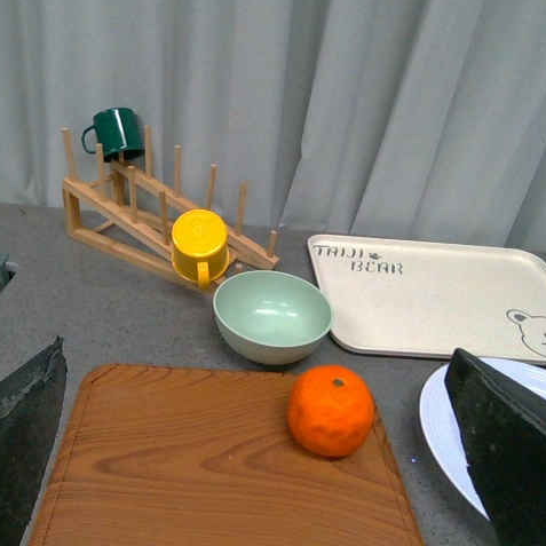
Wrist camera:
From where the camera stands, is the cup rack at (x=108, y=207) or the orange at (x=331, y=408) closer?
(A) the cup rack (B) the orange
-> B
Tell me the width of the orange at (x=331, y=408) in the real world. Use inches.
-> 3 inches.
